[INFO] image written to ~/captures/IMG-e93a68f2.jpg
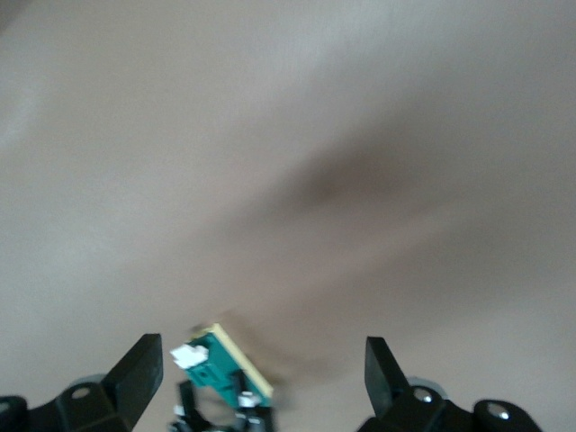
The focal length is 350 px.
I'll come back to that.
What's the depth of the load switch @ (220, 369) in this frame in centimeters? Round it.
Around 39 centimetres.

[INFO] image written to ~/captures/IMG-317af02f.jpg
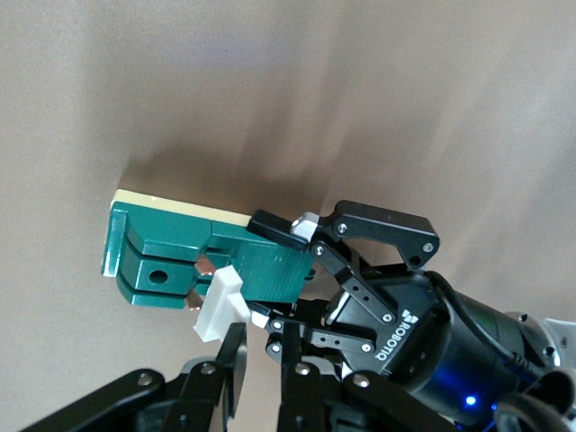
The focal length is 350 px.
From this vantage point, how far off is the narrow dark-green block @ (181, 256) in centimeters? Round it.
Around 17 centimetres.

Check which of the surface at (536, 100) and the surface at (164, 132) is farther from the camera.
The surface at (536, 100).

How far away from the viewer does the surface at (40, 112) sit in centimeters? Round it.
Around 17 centimetres.

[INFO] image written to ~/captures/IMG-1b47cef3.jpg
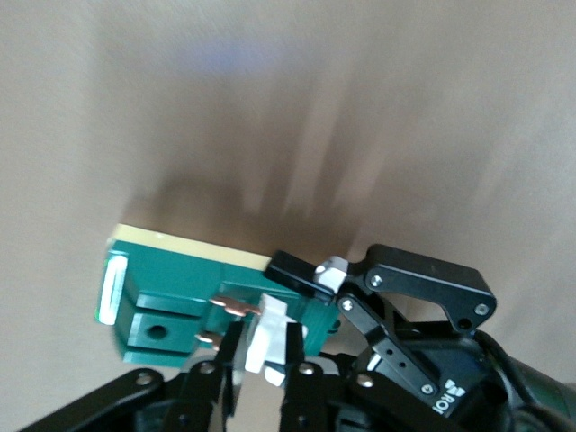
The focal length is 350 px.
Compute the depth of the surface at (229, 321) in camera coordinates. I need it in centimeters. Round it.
Around 16 centimetres.

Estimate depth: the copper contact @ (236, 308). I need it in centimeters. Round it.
Around 16 centimetres.

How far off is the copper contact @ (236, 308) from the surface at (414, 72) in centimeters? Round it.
Around 14 centimetres.

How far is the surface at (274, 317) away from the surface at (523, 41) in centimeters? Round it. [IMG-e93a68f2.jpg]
Around 34 centimetres.

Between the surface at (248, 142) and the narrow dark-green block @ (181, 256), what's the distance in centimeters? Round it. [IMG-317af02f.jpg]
Around 8 centimetres.

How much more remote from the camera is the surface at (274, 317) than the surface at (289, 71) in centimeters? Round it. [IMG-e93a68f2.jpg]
Around 11 centimetres.

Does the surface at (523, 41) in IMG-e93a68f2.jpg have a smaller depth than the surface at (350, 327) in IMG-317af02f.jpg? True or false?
False.

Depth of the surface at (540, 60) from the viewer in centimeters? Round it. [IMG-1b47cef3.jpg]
Around 17 centimetres.

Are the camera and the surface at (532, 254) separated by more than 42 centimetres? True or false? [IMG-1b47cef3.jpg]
False.

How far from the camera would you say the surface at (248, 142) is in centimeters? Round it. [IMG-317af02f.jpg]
Around 20 centimetres.

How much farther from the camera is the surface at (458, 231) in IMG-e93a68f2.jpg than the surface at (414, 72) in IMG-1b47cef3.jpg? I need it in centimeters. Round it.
16 centimetres.

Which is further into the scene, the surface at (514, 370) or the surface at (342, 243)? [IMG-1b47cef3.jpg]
The surface at (342, 243).

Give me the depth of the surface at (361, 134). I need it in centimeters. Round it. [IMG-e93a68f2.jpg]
Around 30 centimetres.

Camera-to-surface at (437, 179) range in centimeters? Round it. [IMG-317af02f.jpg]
Around 25 centimetres.

